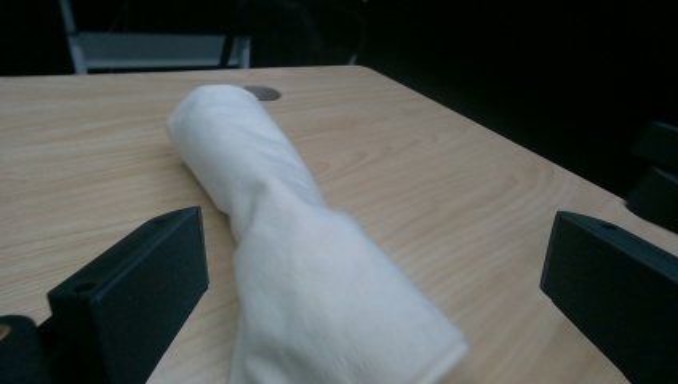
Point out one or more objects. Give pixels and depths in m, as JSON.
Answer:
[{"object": "towel", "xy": [320, 295], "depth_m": 0.143}]

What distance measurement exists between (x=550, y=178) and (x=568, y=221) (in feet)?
1.14

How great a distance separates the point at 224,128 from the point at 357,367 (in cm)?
15.9

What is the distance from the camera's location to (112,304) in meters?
0.06

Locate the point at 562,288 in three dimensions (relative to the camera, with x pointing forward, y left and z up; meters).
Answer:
(0.086, -0.055, -0.024)

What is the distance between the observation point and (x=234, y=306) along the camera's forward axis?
18.3cm

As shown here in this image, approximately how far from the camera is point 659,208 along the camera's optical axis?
16.5 centimetres

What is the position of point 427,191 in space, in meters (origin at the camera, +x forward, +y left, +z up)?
(0.313, -0.080, 0.001)

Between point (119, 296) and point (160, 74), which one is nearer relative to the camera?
point (119, 296)

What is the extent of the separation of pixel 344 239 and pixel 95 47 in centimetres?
186.3

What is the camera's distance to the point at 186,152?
23.3cm

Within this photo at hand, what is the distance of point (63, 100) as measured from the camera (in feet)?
1.06

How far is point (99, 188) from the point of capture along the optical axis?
23.6 centimetres

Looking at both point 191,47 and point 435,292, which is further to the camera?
point 191,47

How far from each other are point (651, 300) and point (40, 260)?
9.75 inches

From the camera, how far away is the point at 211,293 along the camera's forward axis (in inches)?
7.30

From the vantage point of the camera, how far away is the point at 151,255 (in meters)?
0.07

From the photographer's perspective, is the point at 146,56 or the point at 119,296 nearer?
the point at 119,296
